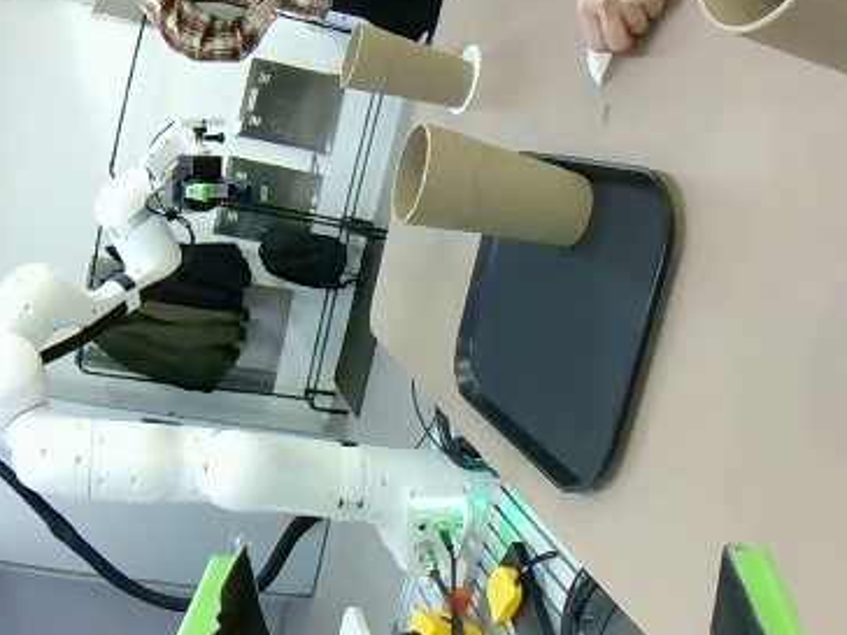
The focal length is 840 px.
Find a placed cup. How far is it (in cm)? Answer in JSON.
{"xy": [471, 184], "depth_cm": 66.1}
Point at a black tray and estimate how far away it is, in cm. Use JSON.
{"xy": [559, 319], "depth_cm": 74.4}
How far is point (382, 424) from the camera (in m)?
4.020
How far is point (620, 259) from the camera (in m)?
0.666
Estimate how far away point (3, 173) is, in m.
3.913
